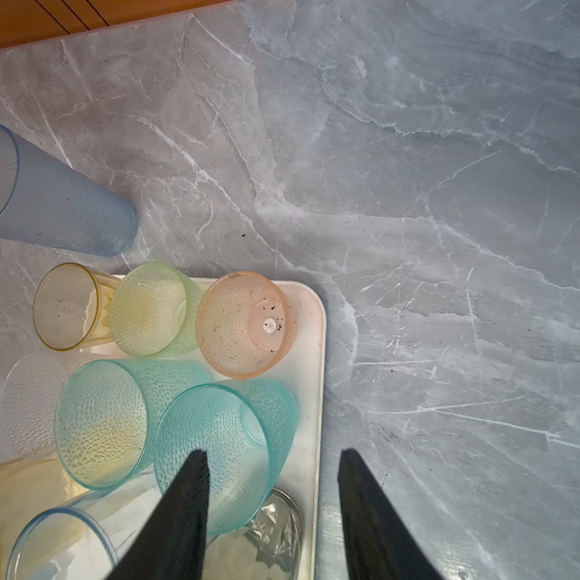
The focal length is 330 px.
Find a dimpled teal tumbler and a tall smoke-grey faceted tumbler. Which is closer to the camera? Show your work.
Dimpled teal tumbler: at (233, 419), depth ≈ 19.6 cm
Tall smoke-grey faceted tumbler: at (27, 198), depth ≈ 25.1 cm
Depths: 19.6 < 25.1
Answer: dimpled teal tumbler
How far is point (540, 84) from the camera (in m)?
0.283
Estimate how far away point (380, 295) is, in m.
0.295
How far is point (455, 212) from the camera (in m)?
0.287
